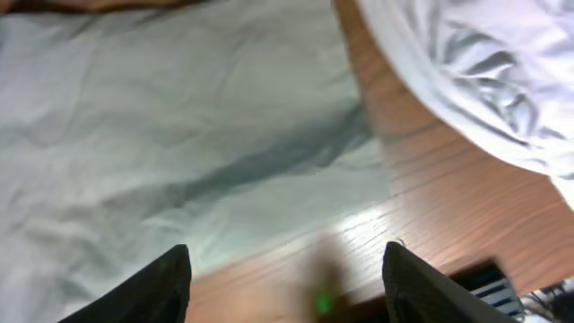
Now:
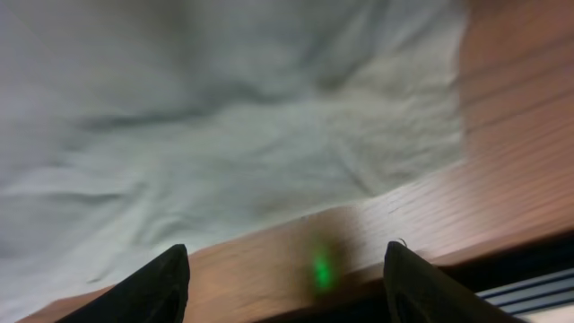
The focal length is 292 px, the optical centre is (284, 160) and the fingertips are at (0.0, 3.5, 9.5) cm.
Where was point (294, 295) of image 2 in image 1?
[303, 315]
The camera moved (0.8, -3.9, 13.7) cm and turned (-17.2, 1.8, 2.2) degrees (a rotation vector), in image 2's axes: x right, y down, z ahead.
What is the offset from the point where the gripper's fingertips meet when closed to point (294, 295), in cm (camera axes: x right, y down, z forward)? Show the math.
Match in image 1: (303, 315)
Lens distortion: small
With the camera's turn undone = (303, 315) rotated by (17.2, -1.8, -2.2) degrees = (296, 215)
Disparity in y = 215 − 295 = -80 px
Pixels from centre = 215 − 160 = 55 px
Depth = (focal length × move down − pixels from centre × move ahead) ÷ disparity = (292 × (-3.9) − 55 × 13.7) ÷ (-80) = (-1138.8 − 753.5) ÷ (-80) = -1892.3 ÷ (-80) = 23.7 cm
Right of the camera = (x − centre x) × depth ÷ focal length = (294 − 284) × 23.7 ÷ 292 = 0.8 cm
Down from the camera = (y − centre y) × depth ÷ focal length = (295 − 160) × 23.7 ÷ 292 = 11.0 cm
From the fingertips = (right, down, depth) − fingertips = (0.8, 11.0, 23.7) − (0.0, 3.5, 9.5) = (0.8, 7.5, 14.2) cm
Would closing now pinch that exact spot? no
